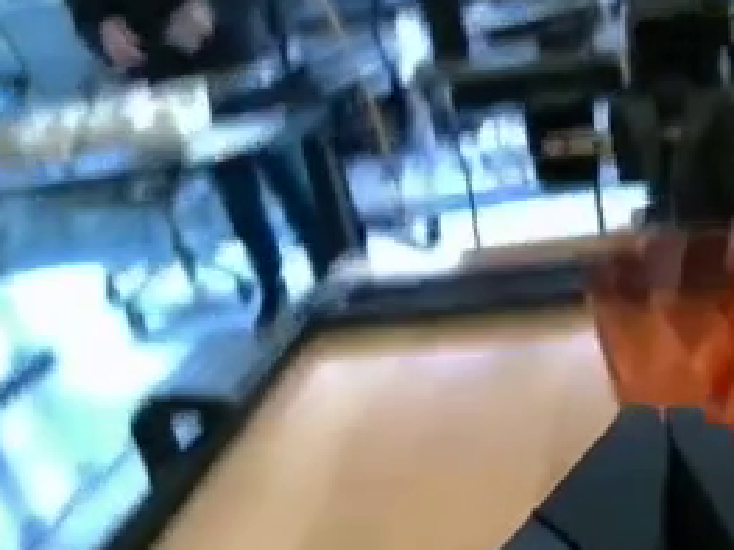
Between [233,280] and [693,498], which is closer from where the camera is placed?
[693,498]

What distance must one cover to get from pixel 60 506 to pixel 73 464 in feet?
0.758

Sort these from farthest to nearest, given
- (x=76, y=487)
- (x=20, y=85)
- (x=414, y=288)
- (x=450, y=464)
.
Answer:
1. (x=20, y=85)
2. (x=76, y=487)
3. (x=414, y=288)
4. (x=450, y=464)

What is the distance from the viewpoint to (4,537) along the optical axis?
8.158ft

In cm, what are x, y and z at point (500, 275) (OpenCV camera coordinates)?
(13.2, 0.0, 87.5)

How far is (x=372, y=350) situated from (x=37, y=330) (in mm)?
3289

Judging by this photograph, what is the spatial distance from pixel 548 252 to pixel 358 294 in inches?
7.58

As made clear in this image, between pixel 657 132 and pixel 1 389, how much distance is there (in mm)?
3227

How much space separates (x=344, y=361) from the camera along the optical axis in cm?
82.3

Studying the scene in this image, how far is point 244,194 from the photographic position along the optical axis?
317.2 centimetres

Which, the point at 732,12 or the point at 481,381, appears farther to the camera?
the point at 481,381

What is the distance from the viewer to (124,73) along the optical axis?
9.833ft

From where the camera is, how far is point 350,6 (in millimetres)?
3449

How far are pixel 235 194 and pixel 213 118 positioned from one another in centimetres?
63.5

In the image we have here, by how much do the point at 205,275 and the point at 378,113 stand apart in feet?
3.262

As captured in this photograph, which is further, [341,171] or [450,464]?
[341,171]

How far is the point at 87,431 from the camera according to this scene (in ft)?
9.676

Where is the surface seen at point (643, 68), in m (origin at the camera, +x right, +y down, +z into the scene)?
(0.172, -0.130, 0.543)

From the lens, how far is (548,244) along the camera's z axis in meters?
0.918

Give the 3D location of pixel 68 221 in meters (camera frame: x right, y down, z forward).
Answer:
(-1.153, -0.211, 3.979)

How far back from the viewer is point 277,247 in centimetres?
323.5

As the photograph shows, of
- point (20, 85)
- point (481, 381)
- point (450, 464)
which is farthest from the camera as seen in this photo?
point (20, 85)

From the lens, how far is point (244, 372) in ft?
2.603
